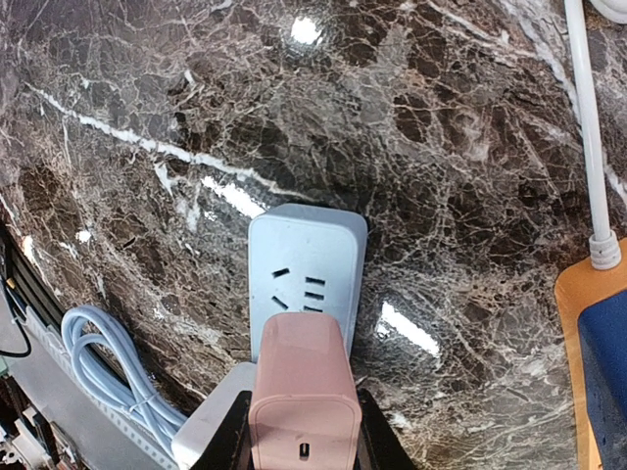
The point at x=350, y=158 and the point at x=79, y=221 differ in depth, and the closer of them is the point at x=350, y=158.
The estimated depth of the point at x=124, y=369 from the camera is 21.6 cm.
Between the point at x=497, y=428 and the point at x=559, y=180, the one that lies farther from the camera is the point at x=497, y=428.
The actual distance between the point at x=124, y=369 and the point at x=463, y=288 is close to 23.4 cm.
The point at x=463, y=288 has a depth from the camera of 13.4 cm.
Measured from the camera, the point at x=418, y=132 is 12.2 cm away.
